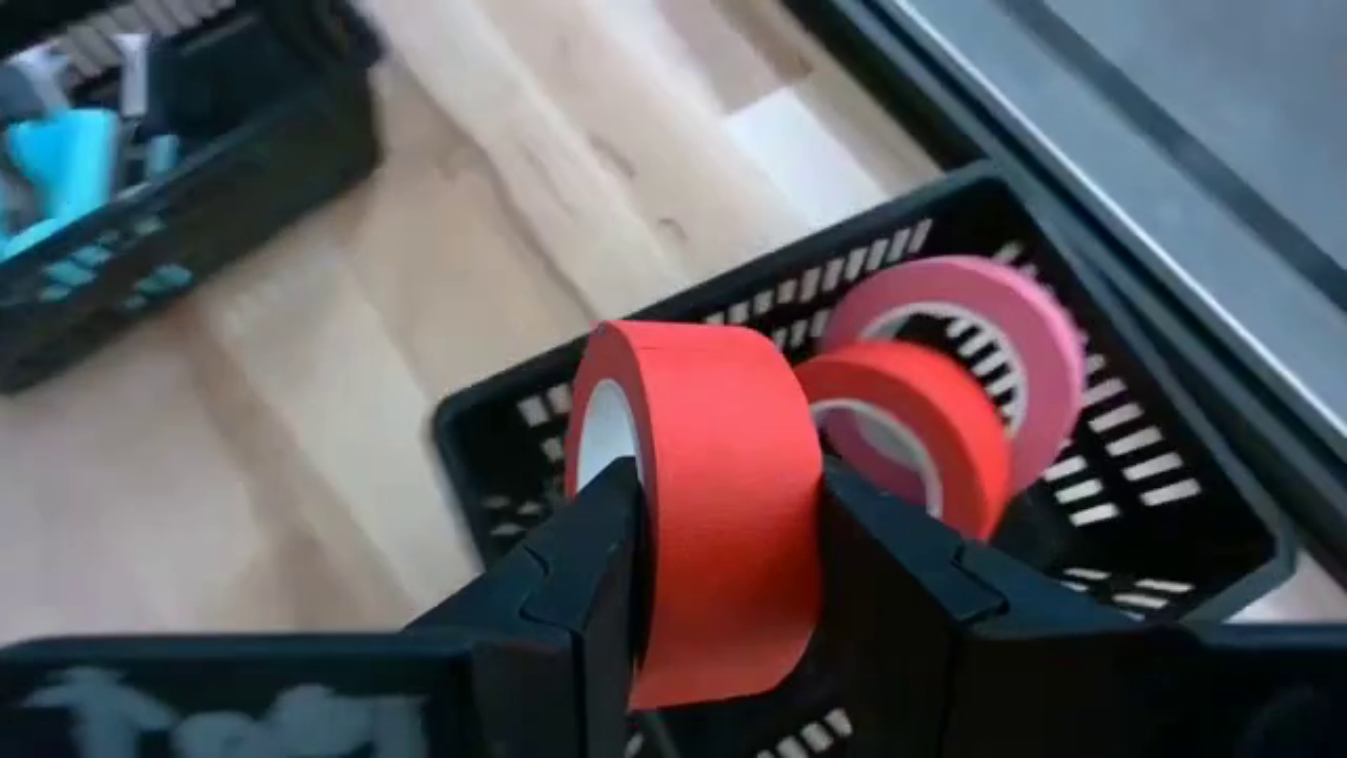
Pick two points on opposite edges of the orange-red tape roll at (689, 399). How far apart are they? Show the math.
True size: about 5.6 cm
Edge pixels: (694, 325), (694, 700)
Size in pixels = 700 - 325 = 375 px
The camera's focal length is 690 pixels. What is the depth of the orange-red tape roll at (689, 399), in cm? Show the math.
Distance from the camera = focal length * true size / size in pixels = 690 * 5.6 / 375 = 10.3 cm
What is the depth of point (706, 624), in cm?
8.8
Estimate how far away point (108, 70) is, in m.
0.226
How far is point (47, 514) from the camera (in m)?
0.189
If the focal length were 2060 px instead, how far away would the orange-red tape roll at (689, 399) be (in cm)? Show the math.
Distance from the camera = focal length * true size / size in pixels = 2060 * 5.6 / 375 = 30.8 cm
